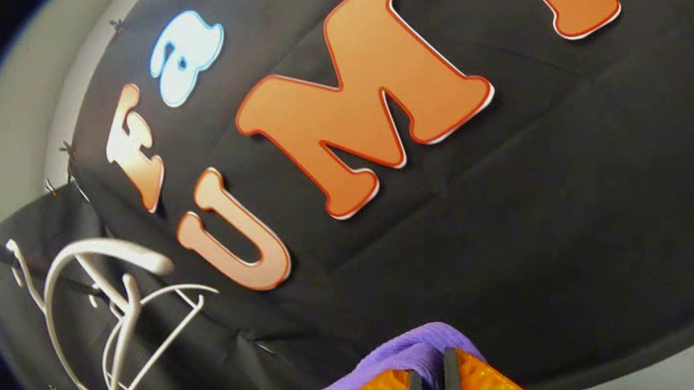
Does the point at (221, 334) or the point at (277, 213) sit farther from the camera? -> The point at (221, 334).
Depth reading at the point at (664, 59) in centimeters? Roughly is fine. -> 27 cm.
How far does the point at (664, 59) sit from the point at (277, 213) in centimeters? Roughly is fine. -> 77 cm.
